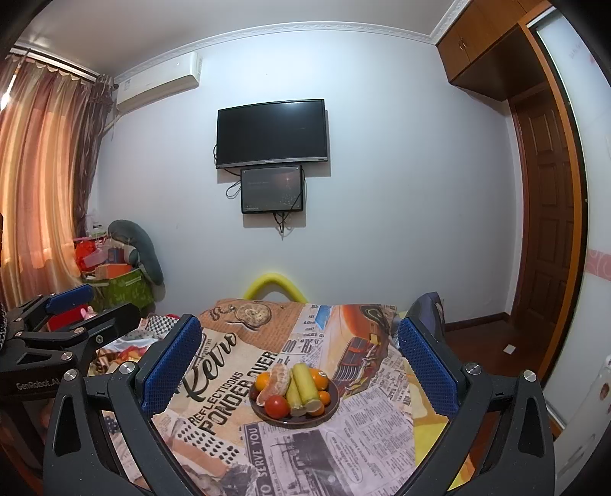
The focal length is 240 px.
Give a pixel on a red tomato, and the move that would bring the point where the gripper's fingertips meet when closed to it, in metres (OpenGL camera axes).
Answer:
(277, 406), offset (-0.040, -0.248, -0.237)

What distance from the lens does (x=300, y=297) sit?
158.9 cm

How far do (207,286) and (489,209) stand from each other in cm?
228.2

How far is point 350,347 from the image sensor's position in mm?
618

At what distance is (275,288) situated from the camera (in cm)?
158.5

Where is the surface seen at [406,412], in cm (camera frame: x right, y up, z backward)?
(22.3, -33.0, -36.8)

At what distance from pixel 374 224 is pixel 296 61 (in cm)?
134.3

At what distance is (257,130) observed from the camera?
136.2cm

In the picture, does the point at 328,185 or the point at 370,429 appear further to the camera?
the point at 328,185

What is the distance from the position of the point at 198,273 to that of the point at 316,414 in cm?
146.9

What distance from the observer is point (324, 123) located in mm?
1335

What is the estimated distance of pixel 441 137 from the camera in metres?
1.349

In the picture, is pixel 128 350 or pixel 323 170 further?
pixel 323 170

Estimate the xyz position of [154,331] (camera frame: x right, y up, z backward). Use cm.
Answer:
(-69.2, -38.1, -93.8)

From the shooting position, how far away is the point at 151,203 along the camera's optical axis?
5.100 feet

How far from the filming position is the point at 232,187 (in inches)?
59.57

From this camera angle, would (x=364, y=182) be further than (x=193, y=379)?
Yes

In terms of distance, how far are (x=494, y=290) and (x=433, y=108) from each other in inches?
62.91

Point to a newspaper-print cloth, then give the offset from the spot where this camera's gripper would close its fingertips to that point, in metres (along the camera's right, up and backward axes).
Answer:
(359, 439), offset (0.110, -0.305, -0.191)

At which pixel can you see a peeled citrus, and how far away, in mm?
(277, 382), 427 mm
